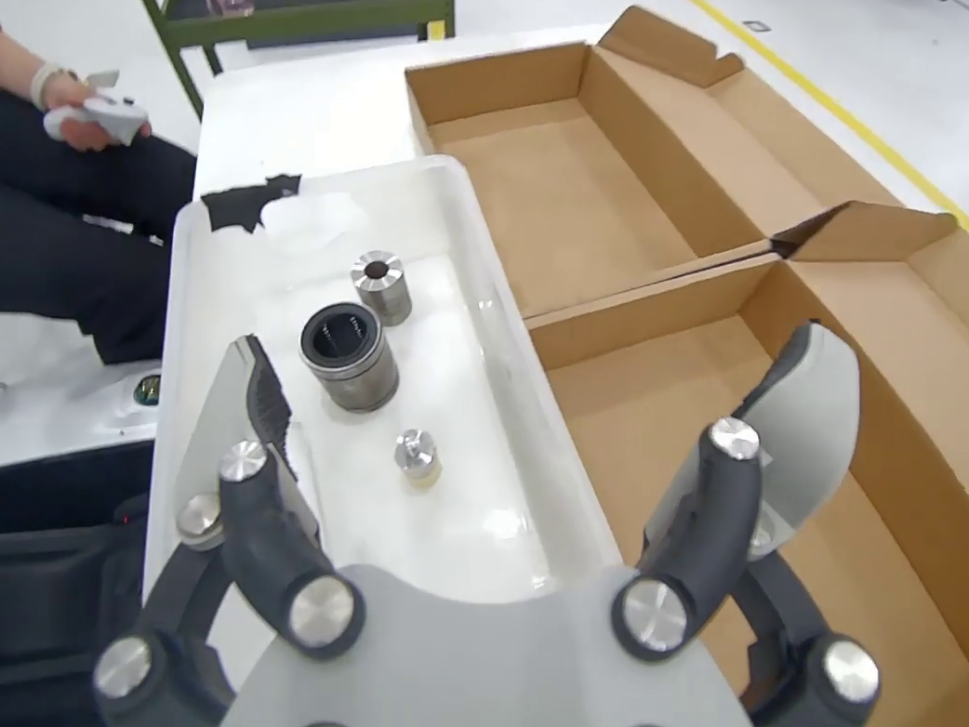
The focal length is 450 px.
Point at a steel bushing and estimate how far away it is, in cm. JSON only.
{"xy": [378, 288], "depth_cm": 32.0}
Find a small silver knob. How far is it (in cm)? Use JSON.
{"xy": [418, 455], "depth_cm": 27.7}
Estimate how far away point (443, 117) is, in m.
0.499
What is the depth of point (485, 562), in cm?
26.8
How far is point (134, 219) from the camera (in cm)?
59.4
